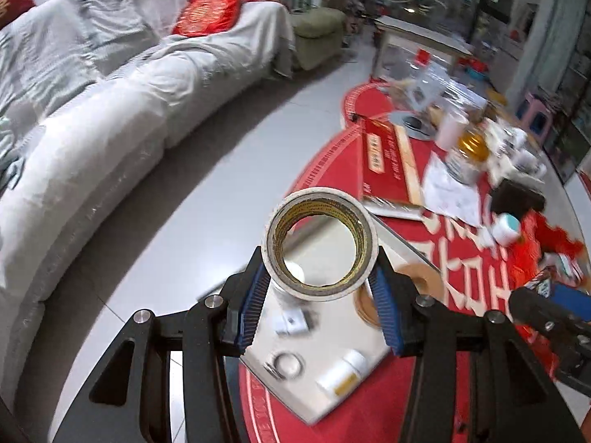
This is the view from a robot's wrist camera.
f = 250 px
### Flicking between left and right images of a stereo camera here, which would appear to jump less: the white tape roll or the small white bottle near [339, 380]?
the small white bottle

### Were the photo printed and hung upside down on a wall, which of the small white bottle near [339, 380] or the white tape roll would be seen nearer the floor?
the white tape roll

### Scrolling through this picture from its lower end, which of the white tape roll or the small white bottle near [339, 380] do you come across first?
the small white bottle

